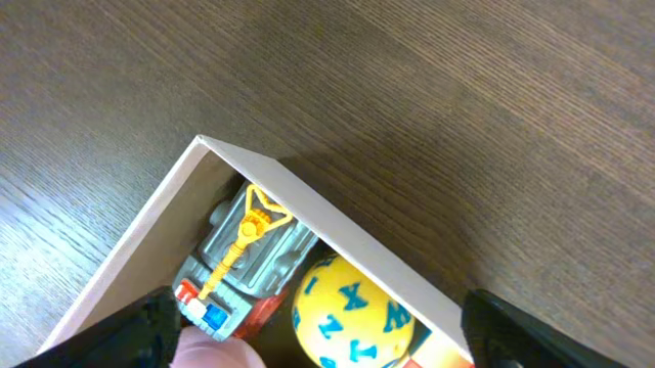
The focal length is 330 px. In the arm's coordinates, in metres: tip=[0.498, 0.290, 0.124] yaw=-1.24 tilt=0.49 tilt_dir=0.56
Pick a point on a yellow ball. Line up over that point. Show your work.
Yellow ball: pixel (353, 326)
Going straight down, the gripper lands at: (343, 258)
Gap right in the image ≈ 0.006 m
Gap up in the image ≈ -0.029 m
Image right, in the arm's axes = (cos(yaw), sin(yaw)) = (cos(-1.24), sin(-1.24)) = (0.325, -0.946)
Image up, in the arm's axes = (-sin(yaw), cos(yaw)) = (0.946, 0.325)
Move = gap right · image right + gap up · image up = 0.006 · (0.325, -0.946) + (-0.029) · (0.946, 0.325) = (-0.025, -0.015) m
Goal = tip + move = (0.498, 0.290) + (-0.025, -0.015) = (0.473, 0.275) m
Distance to move = √((-0.025)² + (-0.015)²) = 0.029 m
Lined up to begin with (within 0.02 m)? 0.029 ≥ 0.02, so no
